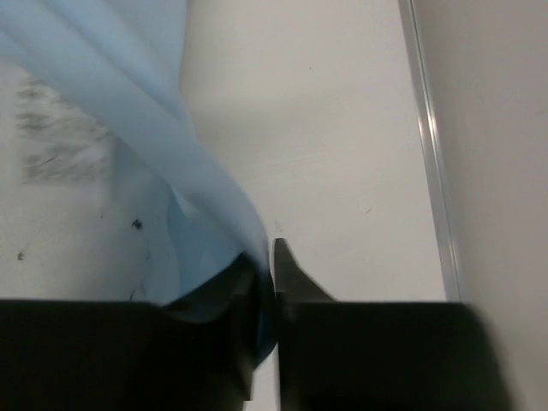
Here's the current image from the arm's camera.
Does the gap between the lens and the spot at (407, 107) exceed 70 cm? no
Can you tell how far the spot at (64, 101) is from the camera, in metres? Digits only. 0.244
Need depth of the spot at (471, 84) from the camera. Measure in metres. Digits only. 0.442
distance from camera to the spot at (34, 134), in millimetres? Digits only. 238
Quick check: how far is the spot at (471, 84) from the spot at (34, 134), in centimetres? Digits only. 48.5
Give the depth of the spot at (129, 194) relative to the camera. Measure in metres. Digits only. 0.266
